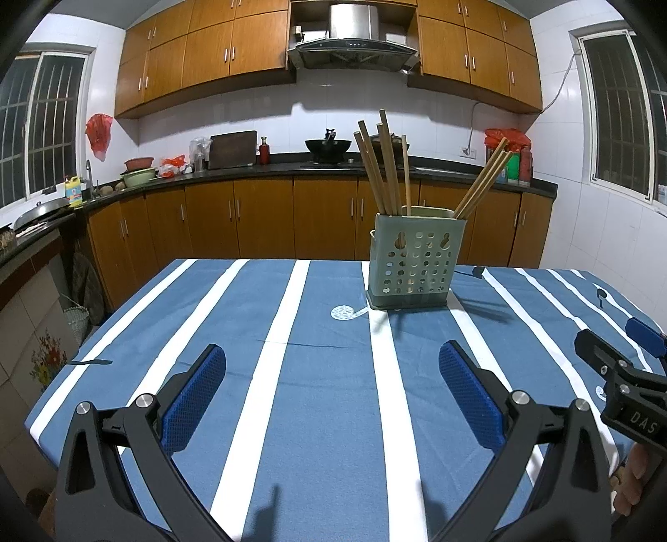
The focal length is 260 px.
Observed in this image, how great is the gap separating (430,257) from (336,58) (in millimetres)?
1753

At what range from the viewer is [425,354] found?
28.4 cm

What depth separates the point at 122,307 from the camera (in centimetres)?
33.3

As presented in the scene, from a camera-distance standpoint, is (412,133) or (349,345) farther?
(412,133)

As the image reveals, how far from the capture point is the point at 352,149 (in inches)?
70.40

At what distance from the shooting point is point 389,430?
0.193 metres

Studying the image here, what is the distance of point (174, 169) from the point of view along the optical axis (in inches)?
68.86

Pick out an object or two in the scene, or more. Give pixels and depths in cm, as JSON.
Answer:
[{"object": "pale green perforated utensil holder", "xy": [411, 267], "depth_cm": 34.6}, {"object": "dark counter", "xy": [292, 169], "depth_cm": 141.5}, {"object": "wok", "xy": [328, 146], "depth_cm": 146.6}]

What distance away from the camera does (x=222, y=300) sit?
378 millimetres

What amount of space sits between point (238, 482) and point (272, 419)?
0.236 ft

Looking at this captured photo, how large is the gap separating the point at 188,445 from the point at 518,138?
2460 millimetres

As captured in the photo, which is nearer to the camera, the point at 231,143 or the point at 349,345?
the point at 349,345

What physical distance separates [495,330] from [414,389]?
176 millimetres

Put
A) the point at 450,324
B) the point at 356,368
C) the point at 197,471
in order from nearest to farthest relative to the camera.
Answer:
the point at 197,471 → the point at 356,368 → the point at 450,324

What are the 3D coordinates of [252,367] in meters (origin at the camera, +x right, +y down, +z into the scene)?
(-0.089, 0.107, 0.262)

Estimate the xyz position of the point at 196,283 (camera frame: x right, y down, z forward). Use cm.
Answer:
(-24.8, 2.4, 42.2)

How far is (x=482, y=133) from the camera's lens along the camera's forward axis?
169.1cm

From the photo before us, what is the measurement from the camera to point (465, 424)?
0.615 feet
